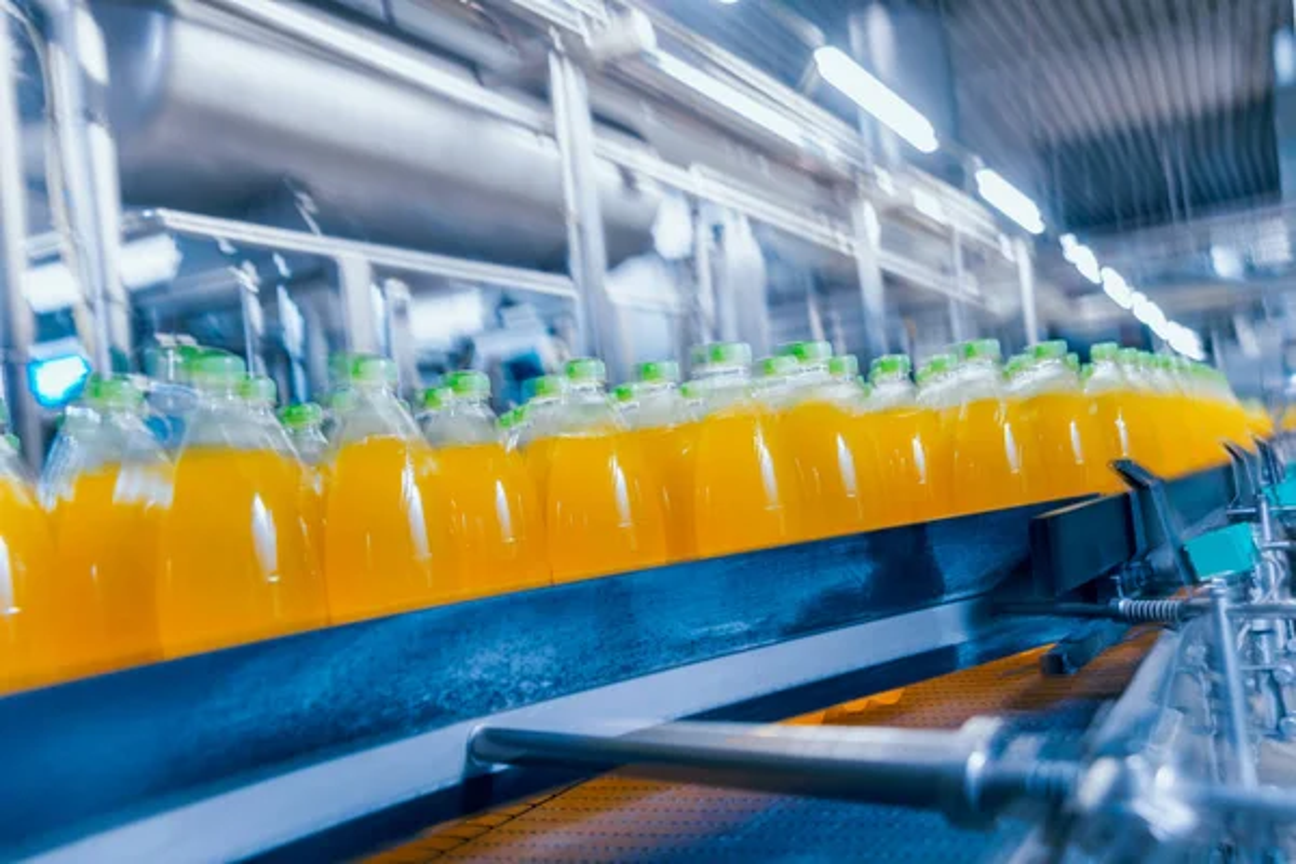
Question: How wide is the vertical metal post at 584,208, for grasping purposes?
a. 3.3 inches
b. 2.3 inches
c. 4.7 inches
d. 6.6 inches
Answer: a.

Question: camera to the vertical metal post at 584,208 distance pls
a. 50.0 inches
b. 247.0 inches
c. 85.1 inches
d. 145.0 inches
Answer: d.

